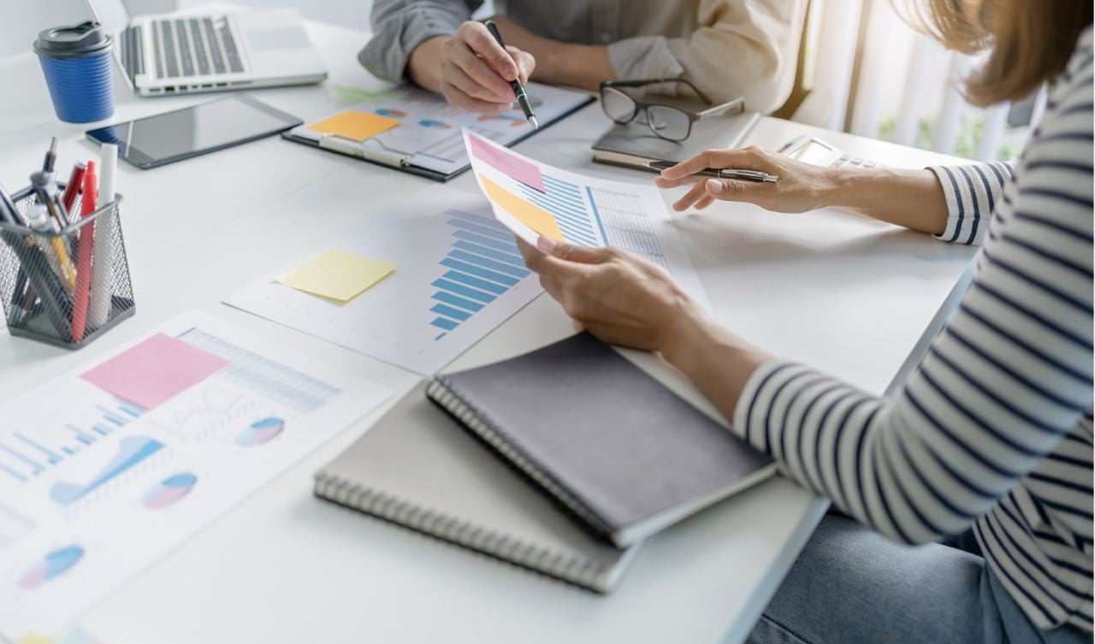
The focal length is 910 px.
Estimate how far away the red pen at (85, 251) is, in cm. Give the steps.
Edges: (92, 161), (77, 342)
Real size across the view: about 16.7 cm
Size in the image = sqrt((92 - 77)^2 + (342 - 161)^2) = 182 px
Distance = focal length * real size / size in the image = 910 * 16.7 / 182 = 83.5 cm
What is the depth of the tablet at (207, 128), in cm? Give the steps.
Edges: (86, 134), (301, 121)
Real size across the view: about 30.4 cm
Size in the image = sqrt((301 - 86)^2 + (134 - 121)^2) = 215 px
Distance = focal length * real size / size in the image = 910 * 30.4 / 215 = 128.7 cm
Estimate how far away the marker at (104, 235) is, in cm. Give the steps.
Edges: (111, 143), (97, 328)
Real size across the view: about 17.3 cm
Size in the image = sqrt((111 - 97)^2 + (328 - 143)^2) = 186 px
Distance = focal length * real size / size in the image = 910 * 17.3 / 186 = 84.6 cm
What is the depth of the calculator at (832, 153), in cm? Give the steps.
Edges: (786, 144), (874, 166)
Real size across the view: about 12.1 cm
Size in the image = sqrt((874 - 786)^2 + (166 - 144)^2) = 91 px
Distance = focal length * real size / size in the image = 910 * 12.1 / 91 = 121.0 cm
